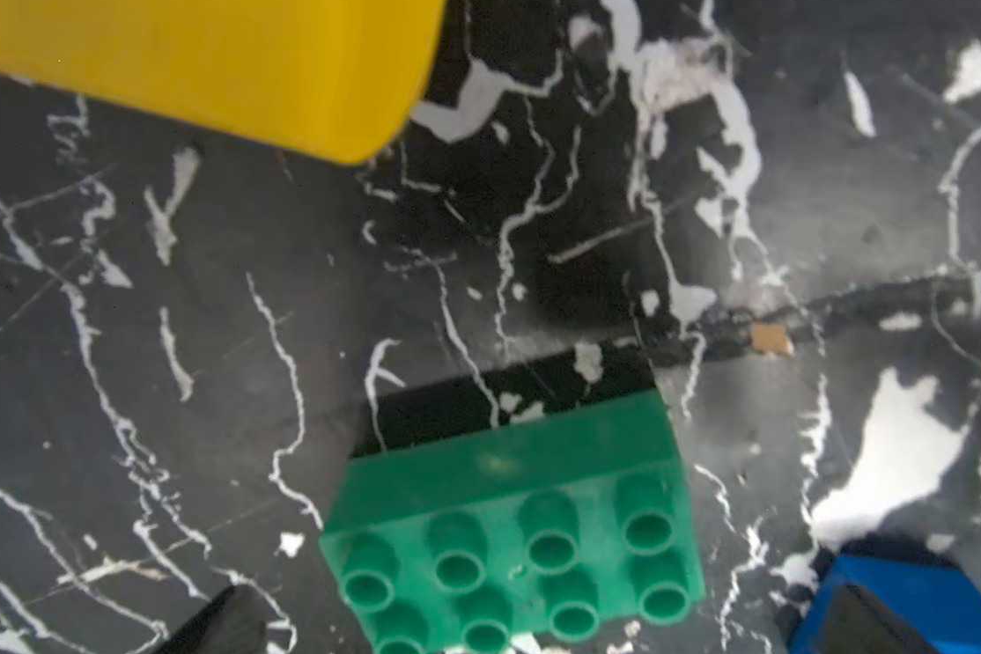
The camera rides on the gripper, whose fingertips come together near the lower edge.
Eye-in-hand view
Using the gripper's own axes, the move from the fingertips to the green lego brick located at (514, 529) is 0.01 m to the left, 0.01 m up and 0.01 m forward.
